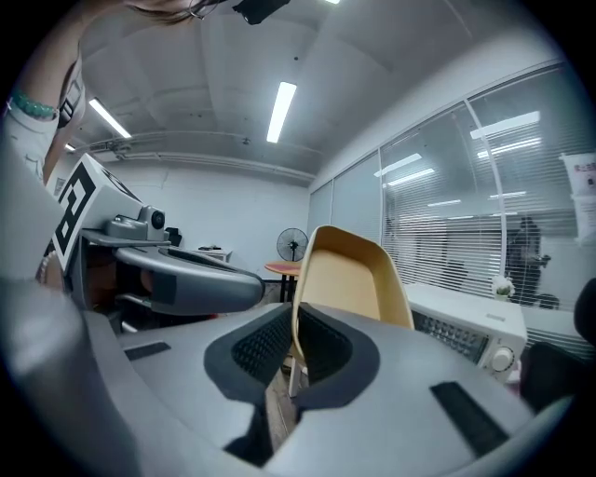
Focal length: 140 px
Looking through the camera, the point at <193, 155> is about 2.35 m away.
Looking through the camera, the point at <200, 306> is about 0.07 m away.
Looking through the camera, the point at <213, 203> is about 2.93 m away.
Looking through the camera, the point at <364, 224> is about 1.62 m away.
